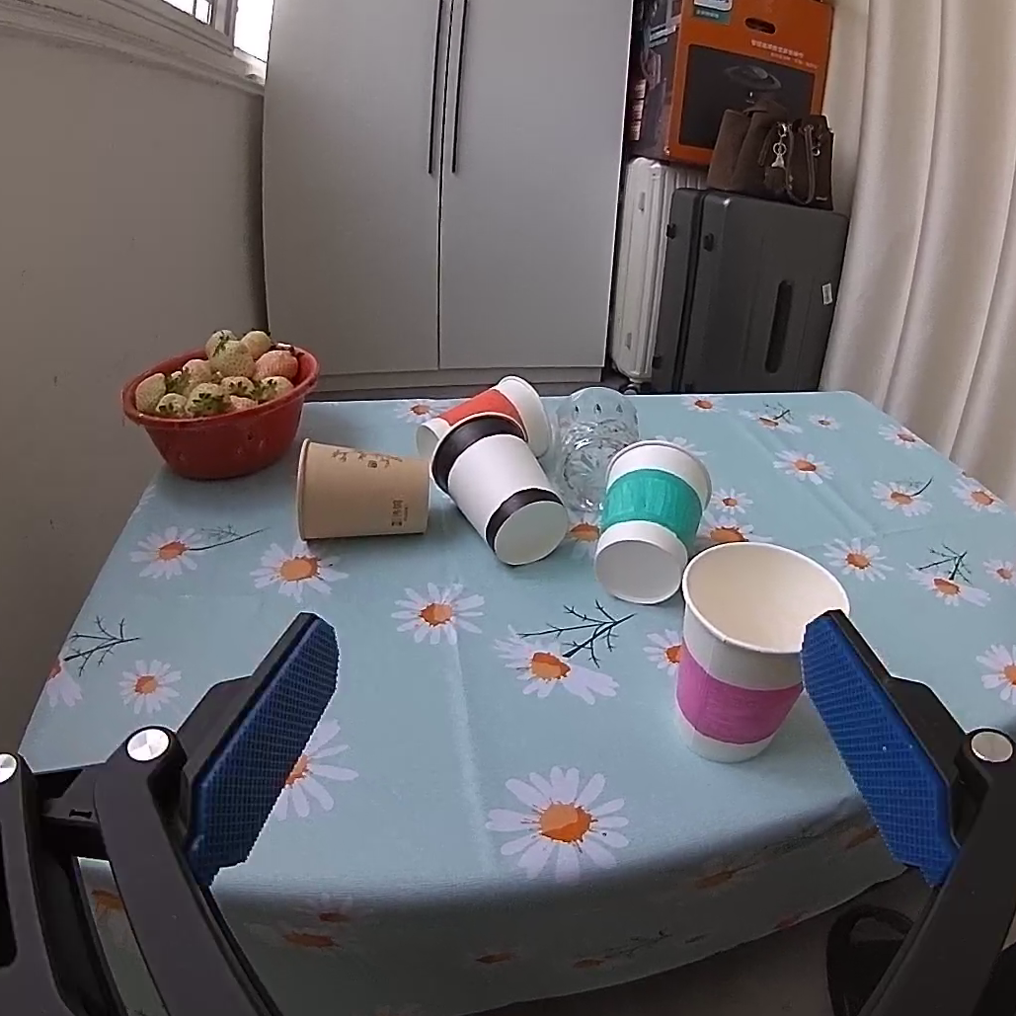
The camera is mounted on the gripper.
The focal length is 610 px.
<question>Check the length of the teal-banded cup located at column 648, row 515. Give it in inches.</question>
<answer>About 4.3 inches</answer>
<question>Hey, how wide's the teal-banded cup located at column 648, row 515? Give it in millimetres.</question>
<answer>About 61 millimetres</answer>
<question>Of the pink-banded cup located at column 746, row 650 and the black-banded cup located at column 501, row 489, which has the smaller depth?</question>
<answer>The pink-banded cup</answer>
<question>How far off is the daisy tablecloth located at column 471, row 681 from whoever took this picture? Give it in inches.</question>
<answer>About 12.0 inches</answer>
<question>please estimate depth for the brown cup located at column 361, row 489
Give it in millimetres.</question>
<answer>About 378 millimetres</answer>
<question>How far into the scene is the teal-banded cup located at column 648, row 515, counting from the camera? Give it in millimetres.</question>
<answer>About 360 millimetres</answer>
